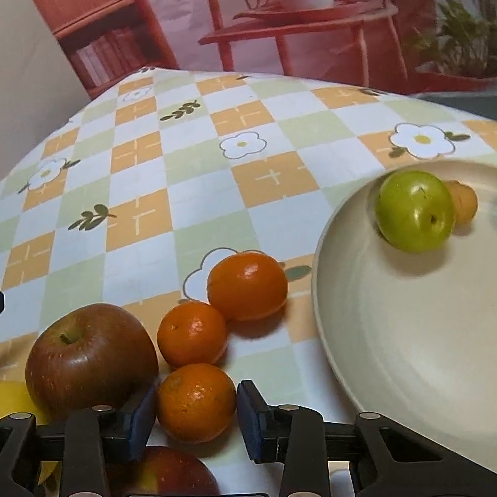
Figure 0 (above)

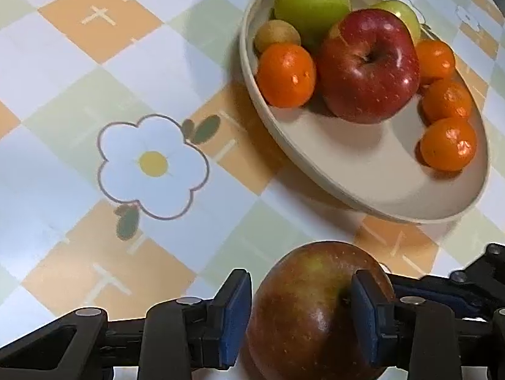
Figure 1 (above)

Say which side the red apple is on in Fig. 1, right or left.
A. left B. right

B.

